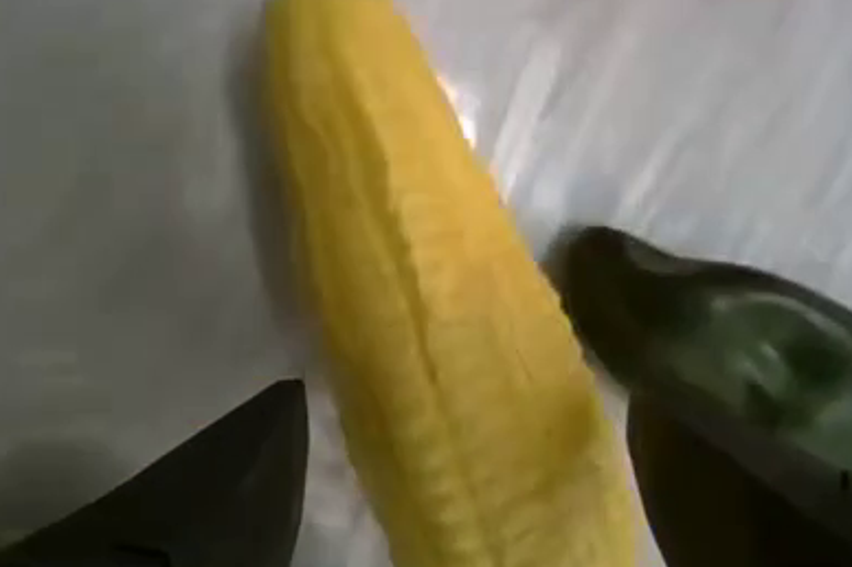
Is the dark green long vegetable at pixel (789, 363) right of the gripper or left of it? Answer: I'd say right.
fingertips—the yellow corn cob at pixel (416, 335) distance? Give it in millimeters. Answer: 17mm from the fingertips.
